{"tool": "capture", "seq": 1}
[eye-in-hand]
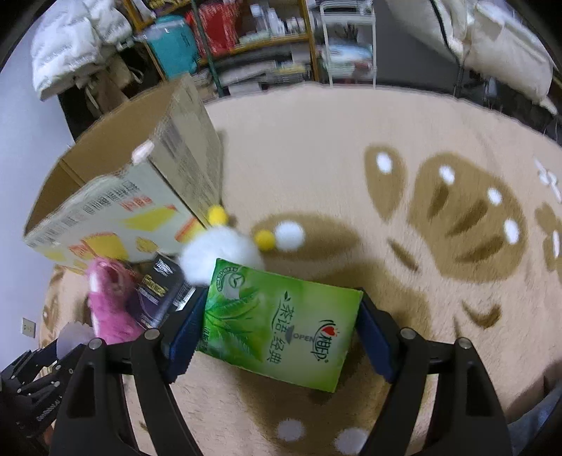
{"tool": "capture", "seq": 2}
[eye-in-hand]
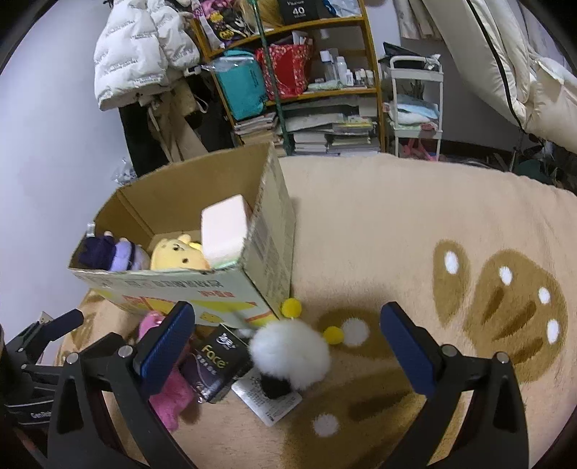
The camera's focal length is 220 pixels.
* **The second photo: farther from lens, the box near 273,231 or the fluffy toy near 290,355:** The box.
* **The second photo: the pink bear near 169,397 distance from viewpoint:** 129 millimeters.
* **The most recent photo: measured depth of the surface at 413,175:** 300 millimeters.
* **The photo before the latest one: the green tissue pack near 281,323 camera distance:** 92 millimeters.
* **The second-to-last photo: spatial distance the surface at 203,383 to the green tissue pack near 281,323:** 113 millimeters.
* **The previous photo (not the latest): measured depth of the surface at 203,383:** 137 millimeters.
